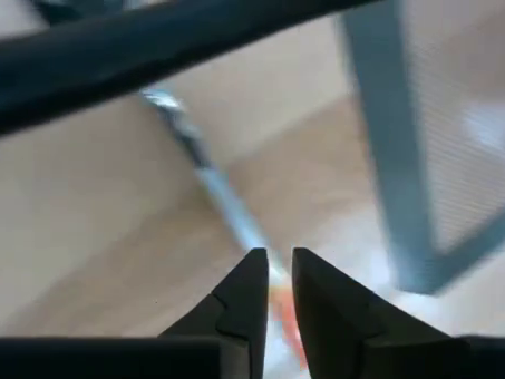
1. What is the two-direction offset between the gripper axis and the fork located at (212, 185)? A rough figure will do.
The gripper should go 2 centimeters to the left and 2 centimeters up.
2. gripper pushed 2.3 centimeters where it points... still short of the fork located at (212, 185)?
nope
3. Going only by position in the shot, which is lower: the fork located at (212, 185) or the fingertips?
In the shot, the fingertips appear lower than the fork located at (212, 185).
